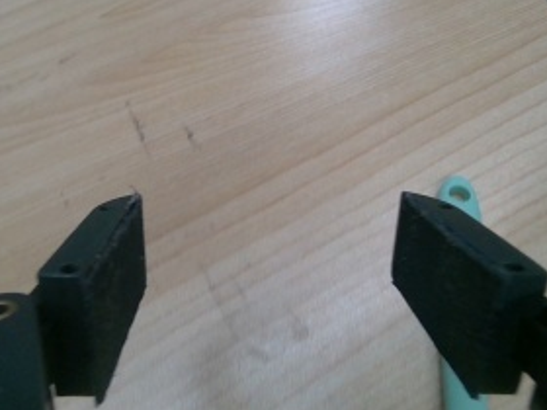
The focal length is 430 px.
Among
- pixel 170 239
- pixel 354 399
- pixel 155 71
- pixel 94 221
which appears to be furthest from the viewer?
pixel 155 71

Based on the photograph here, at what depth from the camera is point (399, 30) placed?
0.23m

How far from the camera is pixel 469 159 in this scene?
0.18 metres

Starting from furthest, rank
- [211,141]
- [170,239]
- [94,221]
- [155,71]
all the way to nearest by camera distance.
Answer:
[155,71] → [211,141] → [170,239] → [94,221]

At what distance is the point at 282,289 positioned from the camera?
157mm

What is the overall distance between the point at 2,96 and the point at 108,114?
6.8cm

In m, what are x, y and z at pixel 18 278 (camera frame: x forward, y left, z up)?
(0.163, 0.104, -0.030)

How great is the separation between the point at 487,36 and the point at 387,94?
64 mm

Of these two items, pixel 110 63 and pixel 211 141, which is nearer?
pixel 211 141

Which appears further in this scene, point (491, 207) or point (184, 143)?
point (184, 143)

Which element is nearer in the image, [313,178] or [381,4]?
[313,178]

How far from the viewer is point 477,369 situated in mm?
79

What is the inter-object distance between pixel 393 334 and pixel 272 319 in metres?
0.04

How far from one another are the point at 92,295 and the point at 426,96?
0.18 m

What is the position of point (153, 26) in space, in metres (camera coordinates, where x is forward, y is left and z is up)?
(0.240, 0.070, 0.104)

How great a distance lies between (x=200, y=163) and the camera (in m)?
0.19

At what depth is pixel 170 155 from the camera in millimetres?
191

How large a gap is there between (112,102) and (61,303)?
16.7 cm

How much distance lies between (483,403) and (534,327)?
76 mm

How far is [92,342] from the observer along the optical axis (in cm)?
6.9

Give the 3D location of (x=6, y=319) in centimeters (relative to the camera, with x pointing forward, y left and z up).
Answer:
(6.1, 4.1, -1.8)

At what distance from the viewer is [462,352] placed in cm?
8.3

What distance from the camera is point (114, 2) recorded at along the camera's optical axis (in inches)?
10.03
